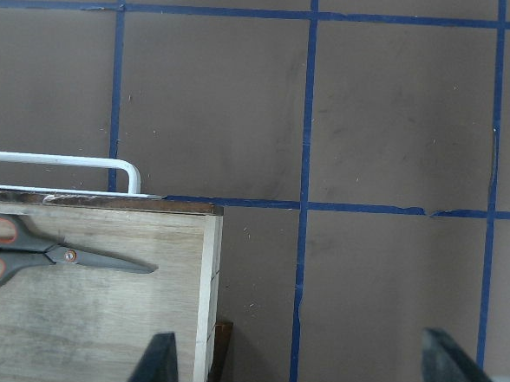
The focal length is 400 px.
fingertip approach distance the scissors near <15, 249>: 222 millimetres.
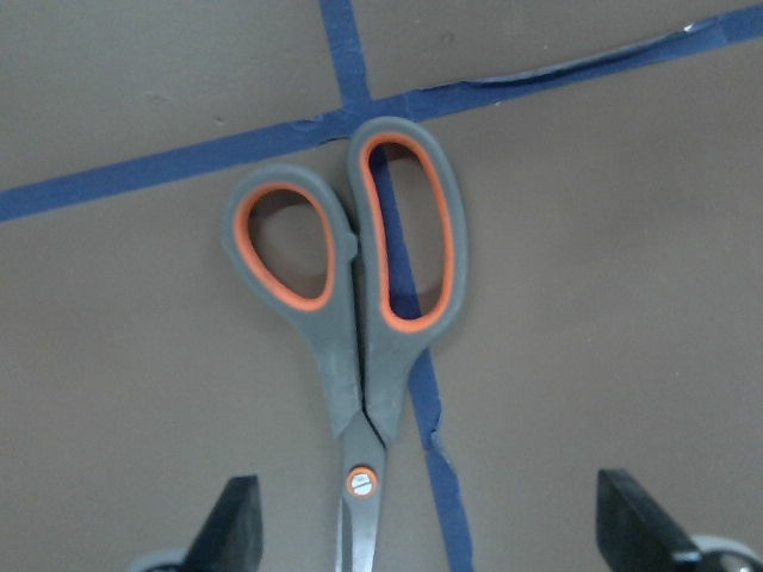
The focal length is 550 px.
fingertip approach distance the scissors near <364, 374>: 30 millimetres.
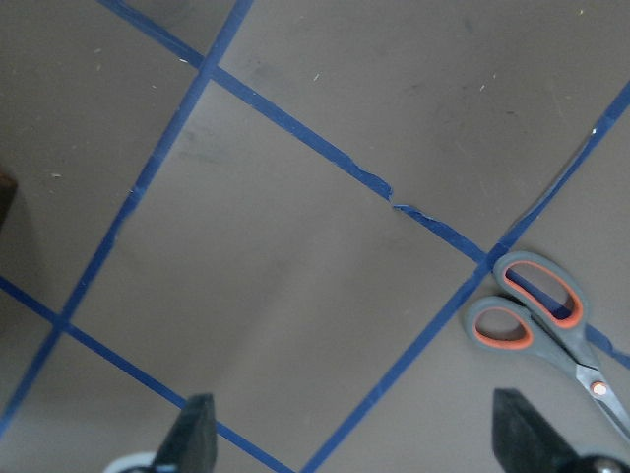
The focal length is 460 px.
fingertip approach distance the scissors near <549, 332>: 165 millimetres.
